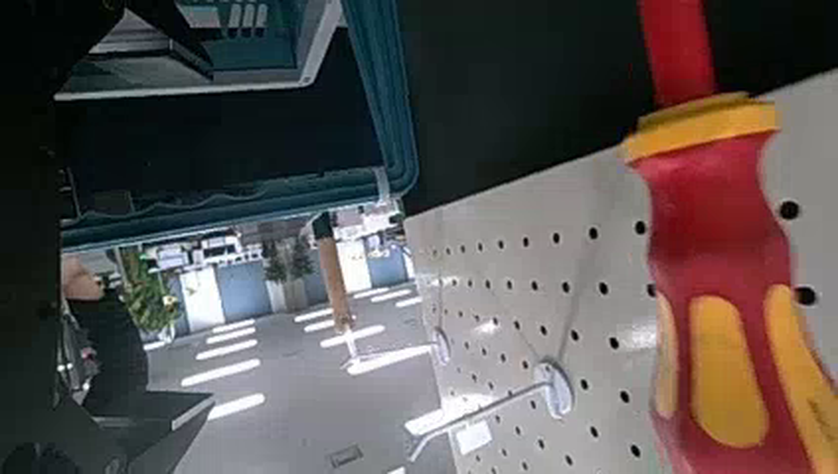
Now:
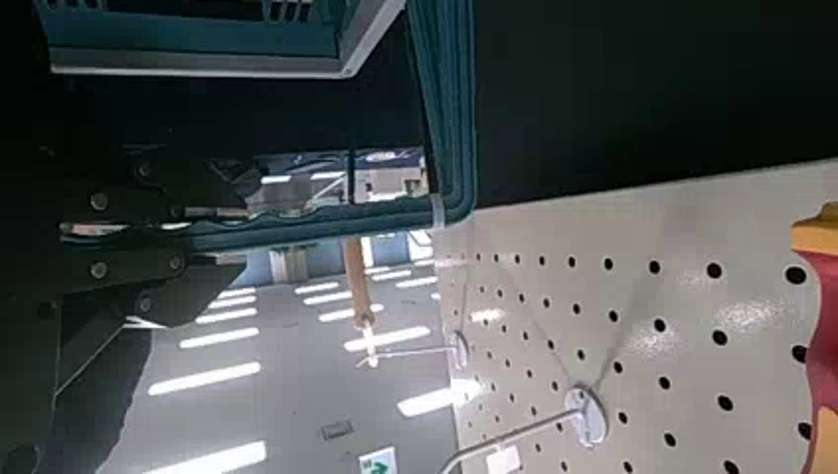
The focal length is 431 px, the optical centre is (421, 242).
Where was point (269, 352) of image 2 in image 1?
[272, 383]
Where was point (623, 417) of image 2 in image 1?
[584, 384]
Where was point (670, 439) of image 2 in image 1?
[625, 396]
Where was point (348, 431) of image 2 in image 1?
[357, 456]
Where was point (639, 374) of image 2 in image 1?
[592, 338]
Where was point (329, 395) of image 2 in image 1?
[335, 422]
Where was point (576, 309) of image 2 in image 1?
[534, 286]
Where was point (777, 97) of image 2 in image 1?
hidden
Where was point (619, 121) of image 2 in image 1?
[554, 105]
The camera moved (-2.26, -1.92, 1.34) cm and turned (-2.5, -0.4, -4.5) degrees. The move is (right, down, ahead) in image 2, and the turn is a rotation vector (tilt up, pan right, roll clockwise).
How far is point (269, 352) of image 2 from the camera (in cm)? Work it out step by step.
In image 1: (272, 383)
Lens distortion: small
Without the rotation = (272, 383) rotated by (2.5, 0.4, 4.5) degrees = (267, 350)
Parallax in x = 267 - 269 = -2 px, too small to triangulate
Estimated depth: about 403.9 cm
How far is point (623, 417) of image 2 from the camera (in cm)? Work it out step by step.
In image 1: (584, 384)
Lens distortion: small
Without the rotation = (584, 384) rotated by (2.5, 0.4, 4.5) degrees = (574, 376)
Parallax in x = 574 - 623 = -49 px
Pixels from centre = 574 - 421 = 153 px
Depth = (focal length * move right - pixels from centre * move ahead) / parallax = (431 * (-2.26) - 153 * 1.34) / (-49) = (-974.06 - 205.02) / (-49) = -1179.08 / (-49) = 24.1 cm
